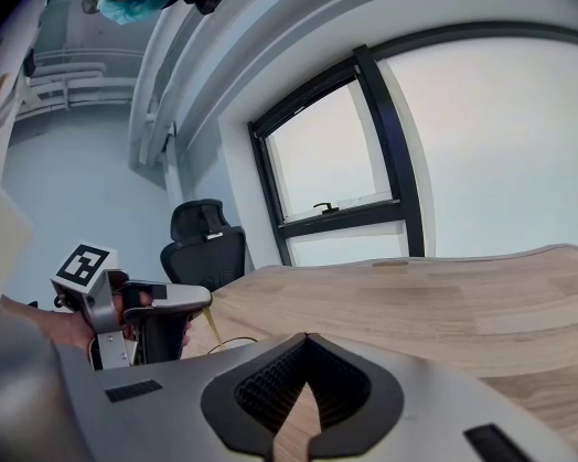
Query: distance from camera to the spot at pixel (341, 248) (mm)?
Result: Approximately 985 millimeters.
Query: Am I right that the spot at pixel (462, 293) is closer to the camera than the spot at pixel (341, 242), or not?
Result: Yes.
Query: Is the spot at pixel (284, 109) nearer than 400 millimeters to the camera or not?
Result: No.
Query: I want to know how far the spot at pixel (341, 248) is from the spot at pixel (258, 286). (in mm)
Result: Approximately 575 millimeters.
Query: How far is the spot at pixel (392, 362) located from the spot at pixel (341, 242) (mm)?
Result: Approximately 959 millimeters.
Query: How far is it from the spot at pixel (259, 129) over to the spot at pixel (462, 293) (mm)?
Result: Approximately 1410 millimeters.
